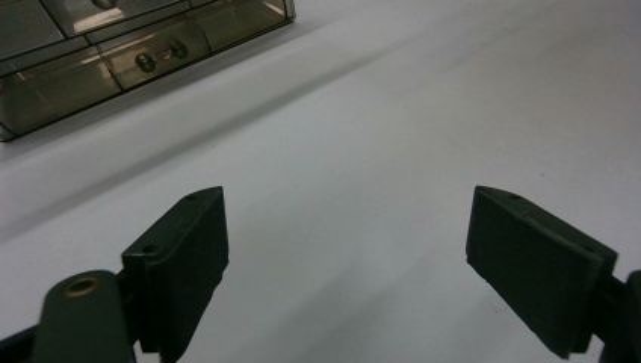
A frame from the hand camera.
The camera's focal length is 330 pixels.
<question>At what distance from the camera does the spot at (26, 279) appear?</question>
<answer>Approximately 15.7 centimetres</answer>
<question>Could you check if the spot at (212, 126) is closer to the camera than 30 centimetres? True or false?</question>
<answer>True</answer>
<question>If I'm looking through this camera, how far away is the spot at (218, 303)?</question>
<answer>Approximately 14.0 centimetres</answer>
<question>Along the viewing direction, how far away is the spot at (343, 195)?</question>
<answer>Approximately 17.0 centimetres</answer>
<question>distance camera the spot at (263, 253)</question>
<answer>Approximately 15.3 centimetres</answer>
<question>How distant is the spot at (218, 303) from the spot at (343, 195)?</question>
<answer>Approximately 7.8 centimetres</answer>
